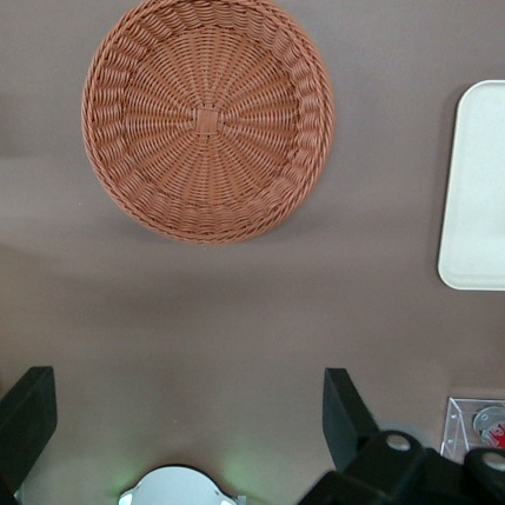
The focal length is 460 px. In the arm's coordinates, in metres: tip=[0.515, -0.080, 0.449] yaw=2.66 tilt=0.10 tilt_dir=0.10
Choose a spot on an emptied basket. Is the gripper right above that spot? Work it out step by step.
Emptied basket: at (208, 113)
Where the gripper would land: (242, 195)
Error right in the image ≈ -0.041 m
Error up in the image ≈ 0.103 m
Image right, in the arm's axes = (cos(yaw), sin(yaw)) = (cos(2.66), sin(2.66)) = (-0.886, 0.463)
Image up, in the arm's axes = (-sin(yaw), cos(yaw)) = (-0.463, -0.886)
Move = error right × image right + error up × image up = -0.041 × (-0.886, 0.463) + 0.103 × (-0.463, -0.886) = (-0.011, -0.110) m
Goal = tip + move = (0.515, -0.080) + (-0.011, -0.110) = (0.504, -0.190) m
Length of the move = √((-0.011)² + (-0.110)²) = 0.111 m
Lined up (within 0.02 m)? 0.111 ≥ 0.02, so no
